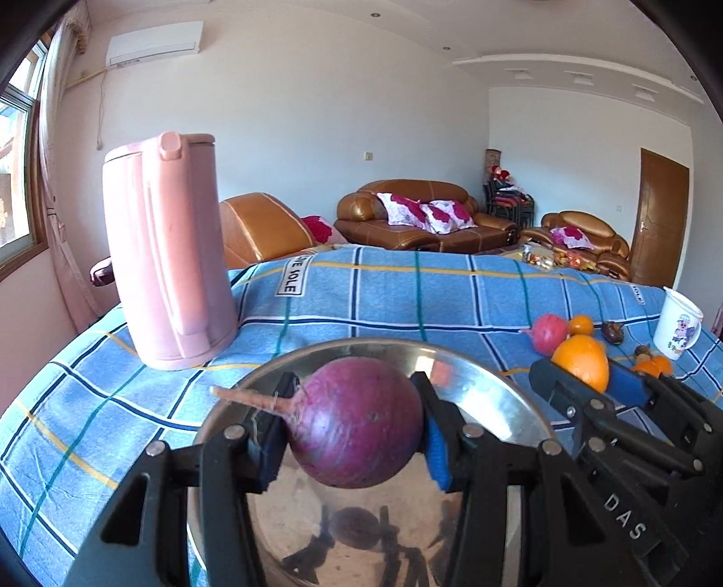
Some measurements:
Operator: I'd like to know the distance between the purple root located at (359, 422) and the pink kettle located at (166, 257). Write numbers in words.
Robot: sixteen centimetres
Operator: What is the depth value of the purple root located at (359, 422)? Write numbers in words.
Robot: eight centimetres
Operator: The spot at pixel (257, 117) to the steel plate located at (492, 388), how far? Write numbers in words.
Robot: two hundred forty-seven centimetres
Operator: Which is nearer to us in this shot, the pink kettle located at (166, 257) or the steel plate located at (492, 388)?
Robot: the pink kettle
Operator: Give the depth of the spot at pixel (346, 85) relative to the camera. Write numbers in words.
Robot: two hundred six centimetres
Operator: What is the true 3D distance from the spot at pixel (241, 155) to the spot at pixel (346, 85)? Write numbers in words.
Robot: one hundred twenty-eight centimetres
